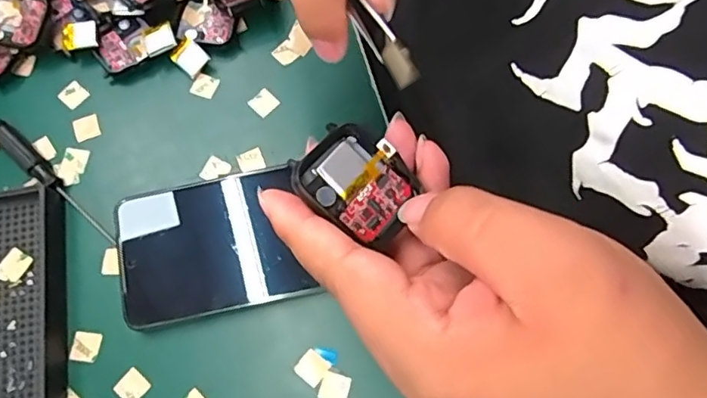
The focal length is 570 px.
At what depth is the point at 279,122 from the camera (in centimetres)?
36.2

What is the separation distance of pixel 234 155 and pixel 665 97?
24.4cm

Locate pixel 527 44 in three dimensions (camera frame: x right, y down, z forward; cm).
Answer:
(8.0, -7.1, 25.7)

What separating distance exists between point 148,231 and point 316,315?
109mm

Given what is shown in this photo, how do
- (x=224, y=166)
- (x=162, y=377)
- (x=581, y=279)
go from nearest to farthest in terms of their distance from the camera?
(x=581, y=279), (x=162, y=377), (x=224, y=166)

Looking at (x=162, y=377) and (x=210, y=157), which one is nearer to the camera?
(x=162, y=377)

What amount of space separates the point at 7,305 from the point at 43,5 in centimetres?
19.1

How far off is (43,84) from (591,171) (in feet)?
1.114

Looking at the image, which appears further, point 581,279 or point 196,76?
point 196,76

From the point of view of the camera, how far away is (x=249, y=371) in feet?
1.051

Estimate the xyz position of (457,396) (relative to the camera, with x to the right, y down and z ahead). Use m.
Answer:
(0.030, 0.057, 0.165)

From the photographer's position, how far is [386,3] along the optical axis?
19.2 centimetres

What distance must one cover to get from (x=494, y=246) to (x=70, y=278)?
270mm

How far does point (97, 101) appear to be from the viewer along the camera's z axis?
0.369 m

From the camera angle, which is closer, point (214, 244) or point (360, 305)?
point (360, 305)

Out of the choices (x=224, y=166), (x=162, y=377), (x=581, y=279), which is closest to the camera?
(x=581, y=279)

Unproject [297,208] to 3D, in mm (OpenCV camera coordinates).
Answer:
(-20, 3, 199)

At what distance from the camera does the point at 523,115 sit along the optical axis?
266mm

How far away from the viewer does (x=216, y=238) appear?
0.330 m

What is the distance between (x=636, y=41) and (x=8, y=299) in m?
0.335

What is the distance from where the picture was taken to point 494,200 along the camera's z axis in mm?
172

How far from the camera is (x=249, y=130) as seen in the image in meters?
0.361

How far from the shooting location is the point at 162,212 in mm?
332
